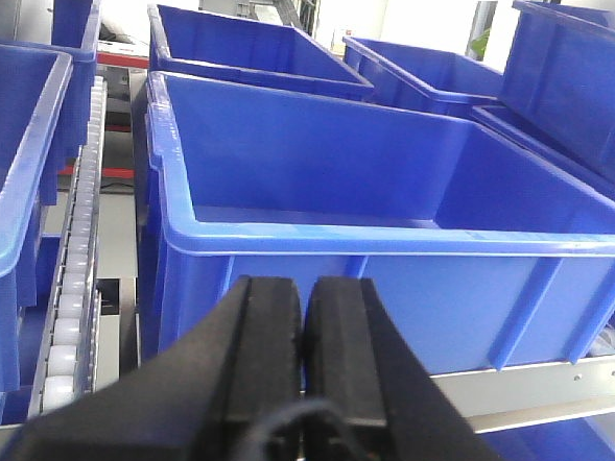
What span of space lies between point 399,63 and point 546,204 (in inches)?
26.20

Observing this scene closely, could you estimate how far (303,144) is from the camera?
2.267 ft

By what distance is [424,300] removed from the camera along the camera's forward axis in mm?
449

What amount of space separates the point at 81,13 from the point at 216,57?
30.7 cm

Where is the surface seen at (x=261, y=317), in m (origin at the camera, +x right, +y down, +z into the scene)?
(-0.009, 0.017, 0.101)

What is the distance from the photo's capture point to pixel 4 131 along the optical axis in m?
0.657

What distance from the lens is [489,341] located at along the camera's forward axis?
516mm

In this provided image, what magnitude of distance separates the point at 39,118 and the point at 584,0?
1.003 metres

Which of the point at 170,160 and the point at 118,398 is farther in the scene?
the point at 170,160

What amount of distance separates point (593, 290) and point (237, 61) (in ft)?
3.060

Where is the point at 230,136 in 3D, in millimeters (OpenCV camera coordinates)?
(-98, -120, 649)

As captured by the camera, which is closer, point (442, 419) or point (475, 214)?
point (442, 419)

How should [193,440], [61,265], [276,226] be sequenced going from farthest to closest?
[61,265] > [276,226] > [193,440]

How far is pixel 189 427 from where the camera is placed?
0.062 meters

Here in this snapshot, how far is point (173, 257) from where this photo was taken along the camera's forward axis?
0.342 metres

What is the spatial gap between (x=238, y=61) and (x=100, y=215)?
0.650 m

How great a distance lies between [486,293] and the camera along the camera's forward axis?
0.472 m

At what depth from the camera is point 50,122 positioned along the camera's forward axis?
0.459m

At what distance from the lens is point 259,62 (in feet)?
4.045

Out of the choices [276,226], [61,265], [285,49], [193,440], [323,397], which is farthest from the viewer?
[285,49]

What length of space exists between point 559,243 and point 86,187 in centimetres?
57.9

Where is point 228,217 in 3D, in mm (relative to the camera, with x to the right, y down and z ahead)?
(-103, -17, 671)
